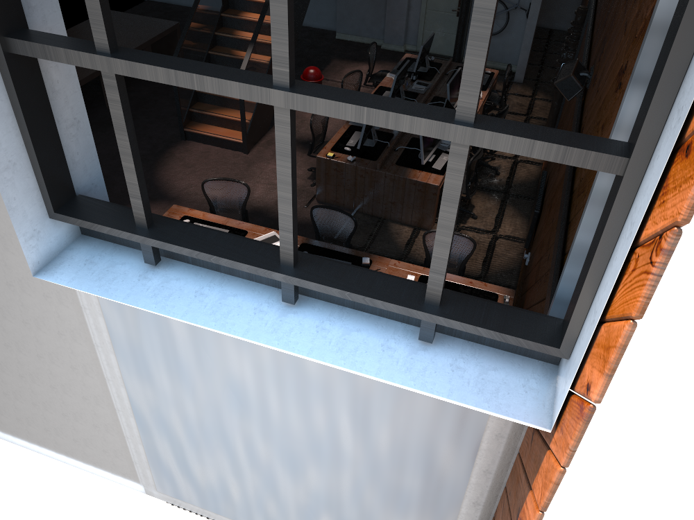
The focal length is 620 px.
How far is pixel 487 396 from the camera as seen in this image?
2.40 m

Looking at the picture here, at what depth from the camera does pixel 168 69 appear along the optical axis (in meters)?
2.14

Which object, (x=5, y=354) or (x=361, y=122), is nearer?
(x=361, y=122)

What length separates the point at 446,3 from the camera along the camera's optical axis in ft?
41.5

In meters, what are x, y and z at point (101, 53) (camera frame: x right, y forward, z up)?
(-0.89, 2.23, 0.75)

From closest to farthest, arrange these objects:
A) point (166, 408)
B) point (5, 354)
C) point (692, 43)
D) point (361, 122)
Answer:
point (692, 43)
point (361, 122)
point (166, 408)
point (5, 354)

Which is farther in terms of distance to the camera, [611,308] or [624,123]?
[624,123]

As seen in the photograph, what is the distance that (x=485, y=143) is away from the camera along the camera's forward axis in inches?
75.2

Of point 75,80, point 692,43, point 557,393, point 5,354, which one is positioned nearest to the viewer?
point 692,43

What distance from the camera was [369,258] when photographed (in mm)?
6788

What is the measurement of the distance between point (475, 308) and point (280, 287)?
2.97ft

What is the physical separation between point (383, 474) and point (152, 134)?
7968 millimetres

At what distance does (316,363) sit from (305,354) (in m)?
0.96

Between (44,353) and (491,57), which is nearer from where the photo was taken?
(44,353)

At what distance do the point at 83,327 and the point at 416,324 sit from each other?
248 centimetres

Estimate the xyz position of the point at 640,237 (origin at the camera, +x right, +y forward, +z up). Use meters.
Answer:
(0.81, 1.69, 0.06)

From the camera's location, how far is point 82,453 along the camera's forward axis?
5.30 m

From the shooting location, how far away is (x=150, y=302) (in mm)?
2726

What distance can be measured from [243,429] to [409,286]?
7.12 ft

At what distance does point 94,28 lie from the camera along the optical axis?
218 centimetres

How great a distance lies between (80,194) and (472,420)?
232 centimetres

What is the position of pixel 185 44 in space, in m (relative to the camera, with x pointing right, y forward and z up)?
(-2.48, 9.49, 3.33)

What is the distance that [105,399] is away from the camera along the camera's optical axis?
457cm
